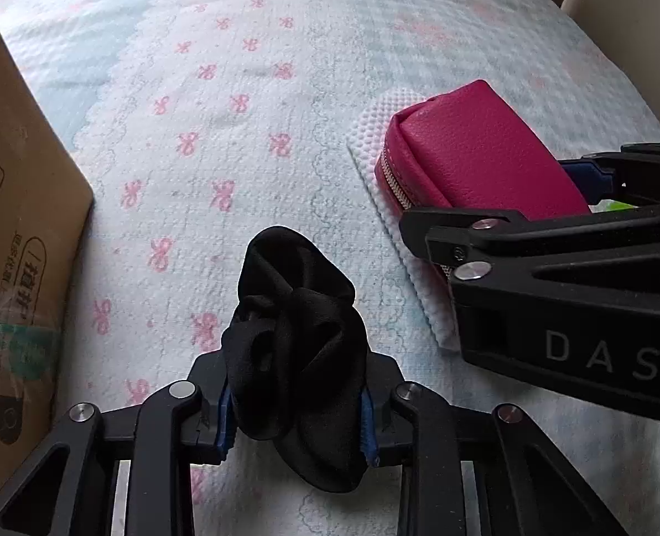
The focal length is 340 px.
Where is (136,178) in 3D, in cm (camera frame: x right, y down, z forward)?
(-9.4, -4.3, 14.4)

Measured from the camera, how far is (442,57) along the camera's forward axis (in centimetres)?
19.7

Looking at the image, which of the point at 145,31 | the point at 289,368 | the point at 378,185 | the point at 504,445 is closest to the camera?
the point at 504,445

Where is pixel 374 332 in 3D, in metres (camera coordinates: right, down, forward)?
(0.017, 0.025, 0.128)

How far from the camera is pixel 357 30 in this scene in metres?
0.200

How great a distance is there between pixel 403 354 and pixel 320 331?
0.051m

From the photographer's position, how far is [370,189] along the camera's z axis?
0.150m

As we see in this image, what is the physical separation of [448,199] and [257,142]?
0.316 ft

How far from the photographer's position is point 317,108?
169 mm

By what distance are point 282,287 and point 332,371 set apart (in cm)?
2.9

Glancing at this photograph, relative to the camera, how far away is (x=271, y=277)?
0.101 metres

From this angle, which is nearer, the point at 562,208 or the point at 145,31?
the point at 562,208

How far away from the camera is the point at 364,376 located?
93mm

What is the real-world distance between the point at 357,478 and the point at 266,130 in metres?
0.156

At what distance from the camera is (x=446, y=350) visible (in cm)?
12.8

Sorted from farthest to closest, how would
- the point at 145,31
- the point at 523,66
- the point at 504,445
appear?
the point at 523,66, the point at 145,31, the point at 504,445

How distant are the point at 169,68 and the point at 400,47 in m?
0.157

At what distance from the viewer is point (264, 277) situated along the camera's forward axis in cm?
10.2

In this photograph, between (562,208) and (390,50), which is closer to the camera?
(562,208)

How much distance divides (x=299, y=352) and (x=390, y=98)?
146mm

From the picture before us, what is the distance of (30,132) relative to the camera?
0.264 ft

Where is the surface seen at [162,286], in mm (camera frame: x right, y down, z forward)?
(-67, 9, 127)
